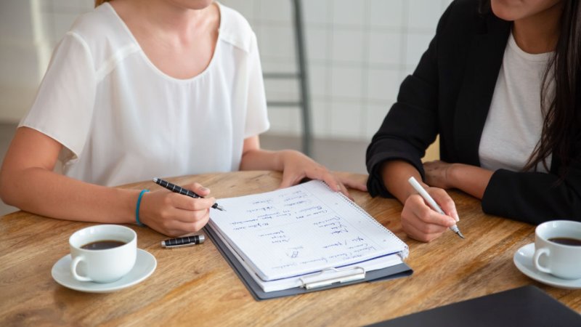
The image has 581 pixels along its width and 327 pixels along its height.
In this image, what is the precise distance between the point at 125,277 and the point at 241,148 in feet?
2.89

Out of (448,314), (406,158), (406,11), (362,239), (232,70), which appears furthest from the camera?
(406,11)

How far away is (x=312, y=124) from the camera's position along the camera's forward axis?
14.2 feet

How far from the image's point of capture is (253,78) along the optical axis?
6.35 feet

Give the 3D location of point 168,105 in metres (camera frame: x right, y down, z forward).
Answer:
(-0.31, -0.15, 1.76)

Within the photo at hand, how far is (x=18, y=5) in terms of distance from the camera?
4422mm

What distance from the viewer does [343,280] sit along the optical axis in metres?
1.13

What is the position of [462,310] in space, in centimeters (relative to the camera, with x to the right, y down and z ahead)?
(26, 22, 103)

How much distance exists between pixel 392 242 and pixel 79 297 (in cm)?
54

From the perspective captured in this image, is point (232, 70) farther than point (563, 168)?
Yes

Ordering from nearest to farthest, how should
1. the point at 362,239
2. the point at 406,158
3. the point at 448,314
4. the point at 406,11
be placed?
the point at 448,314, the point at 362,239, the point at 406,158, the point at 406,11

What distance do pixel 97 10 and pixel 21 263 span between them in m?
0.73

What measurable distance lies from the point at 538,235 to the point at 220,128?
0.98 m

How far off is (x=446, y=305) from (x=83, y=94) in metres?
0.97

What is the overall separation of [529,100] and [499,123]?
0.09 m

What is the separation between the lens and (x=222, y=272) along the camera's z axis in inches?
46.1

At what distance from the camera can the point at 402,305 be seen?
107 centimetres

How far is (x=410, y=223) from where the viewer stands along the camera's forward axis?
4.28 feet

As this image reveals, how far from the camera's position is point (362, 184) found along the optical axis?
1.59 metres

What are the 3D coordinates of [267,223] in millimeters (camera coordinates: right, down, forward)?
(-44, 116, 1323)

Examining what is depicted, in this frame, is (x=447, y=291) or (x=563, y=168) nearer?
(x=447, y=291)

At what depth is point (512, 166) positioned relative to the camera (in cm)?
161

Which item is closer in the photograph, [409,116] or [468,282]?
[468,282]
